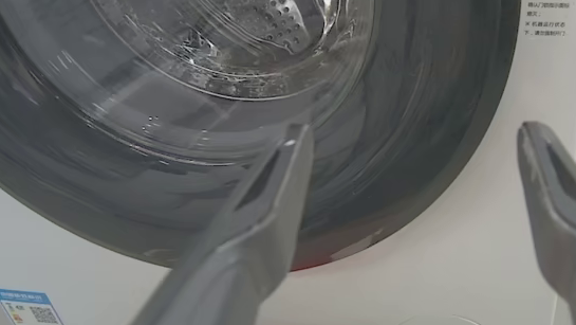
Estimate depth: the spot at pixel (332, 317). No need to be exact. Depth: 0.55 metres.
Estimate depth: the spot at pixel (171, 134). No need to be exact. Depth: 0.49 metres.
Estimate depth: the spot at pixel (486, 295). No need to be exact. Depth: 0.49 metres.
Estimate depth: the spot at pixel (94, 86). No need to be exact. Depth: 0.50 metres.
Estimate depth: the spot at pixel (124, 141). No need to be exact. Depth: 0.49 metres.
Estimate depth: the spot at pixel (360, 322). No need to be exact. Depth: 0.55 metres.
